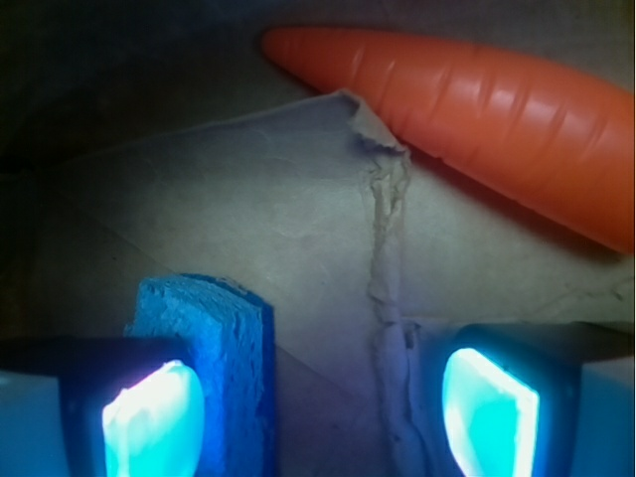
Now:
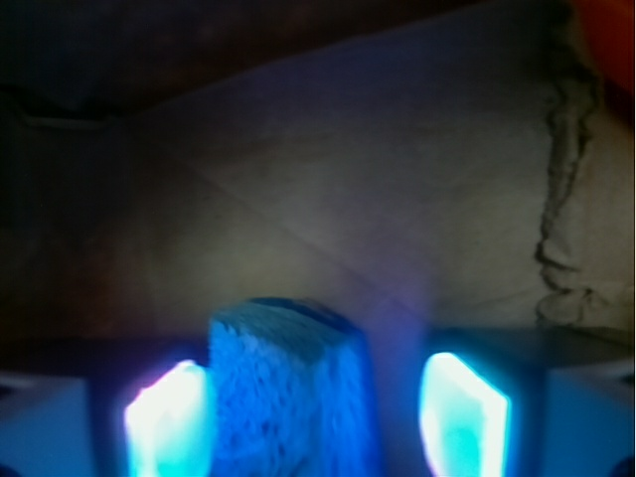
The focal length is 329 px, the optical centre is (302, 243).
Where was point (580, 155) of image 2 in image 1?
[391, 212]
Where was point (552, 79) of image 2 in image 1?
[366, 153]
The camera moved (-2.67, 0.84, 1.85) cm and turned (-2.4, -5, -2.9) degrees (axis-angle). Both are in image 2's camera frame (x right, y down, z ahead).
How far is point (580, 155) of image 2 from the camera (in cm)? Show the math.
Match in image 1: (391, 212)
Lens distortion: too large to triangulate
Estimated depth ≈ 6.2 cm
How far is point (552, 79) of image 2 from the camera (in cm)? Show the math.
Match in image 1: (366, 153)
Lens distortion: too large to triangulate
Estimated depth ≈ 6.2 cm
